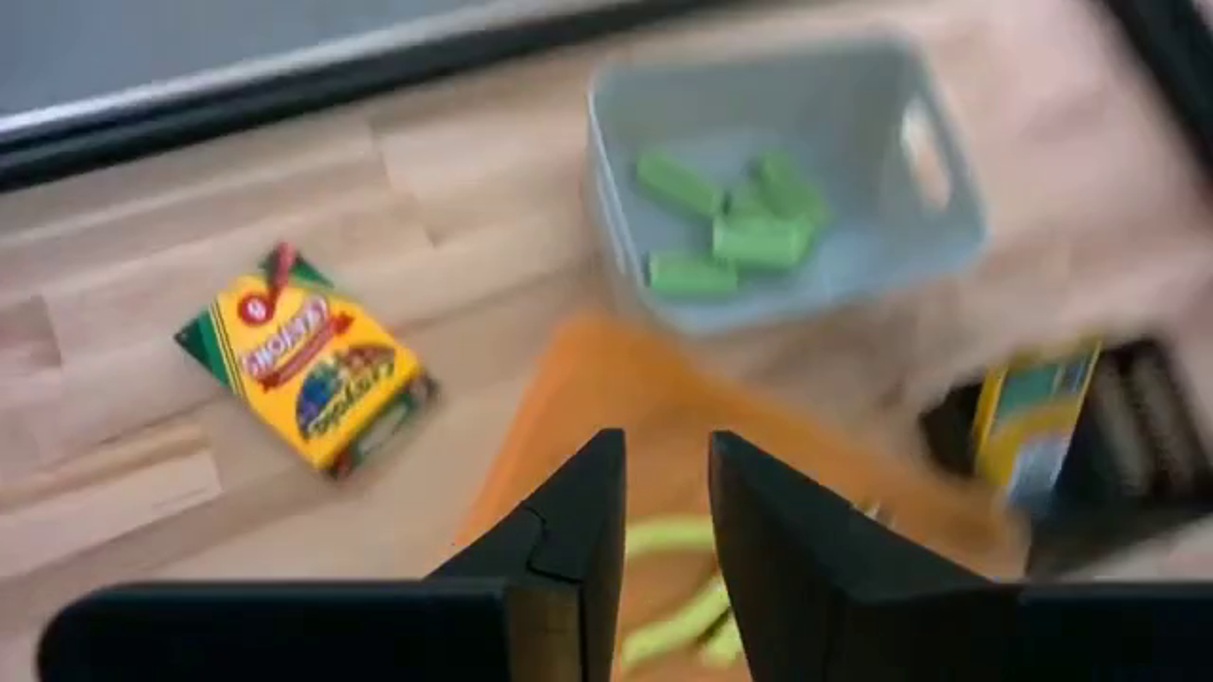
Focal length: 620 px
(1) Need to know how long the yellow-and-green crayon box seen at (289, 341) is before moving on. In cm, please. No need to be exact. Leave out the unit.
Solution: 11
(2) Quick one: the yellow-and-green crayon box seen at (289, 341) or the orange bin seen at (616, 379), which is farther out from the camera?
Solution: orange bin
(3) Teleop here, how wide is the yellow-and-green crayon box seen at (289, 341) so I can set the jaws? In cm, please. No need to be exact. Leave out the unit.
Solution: 7
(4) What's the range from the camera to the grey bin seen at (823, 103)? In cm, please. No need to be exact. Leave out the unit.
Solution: 39
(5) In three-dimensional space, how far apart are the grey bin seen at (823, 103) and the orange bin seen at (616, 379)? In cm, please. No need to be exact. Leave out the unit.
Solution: 22
